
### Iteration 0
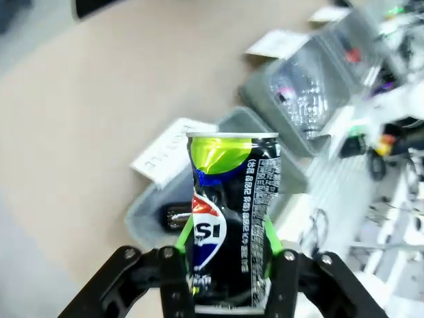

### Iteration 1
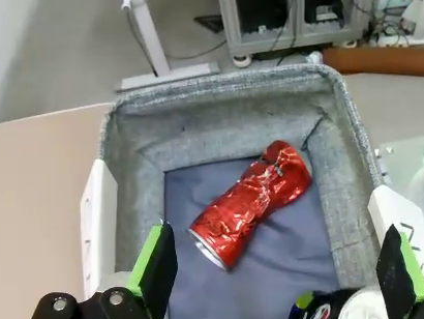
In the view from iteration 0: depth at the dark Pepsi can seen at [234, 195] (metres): 0.120
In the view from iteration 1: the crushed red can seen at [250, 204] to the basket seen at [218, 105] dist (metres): 0.103
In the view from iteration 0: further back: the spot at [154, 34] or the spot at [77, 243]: spot at [154, 34]
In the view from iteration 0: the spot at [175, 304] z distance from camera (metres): 0.077
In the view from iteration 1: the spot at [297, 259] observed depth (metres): 0.354
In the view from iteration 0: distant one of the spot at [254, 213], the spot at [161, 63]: spot at [161, 63]
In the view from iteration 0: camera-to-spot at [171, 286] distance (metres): 0.086
